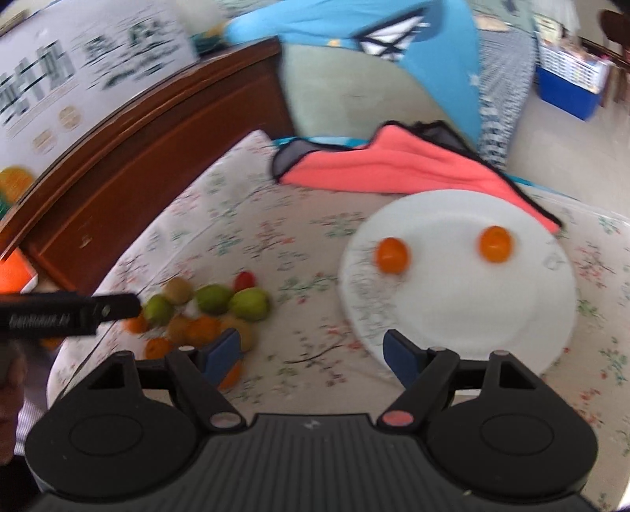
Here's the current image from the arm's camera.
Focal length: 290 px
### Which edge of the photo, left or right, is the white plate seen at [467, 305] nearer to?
right

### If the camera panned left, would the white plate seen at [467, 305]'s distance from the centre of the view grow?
yes

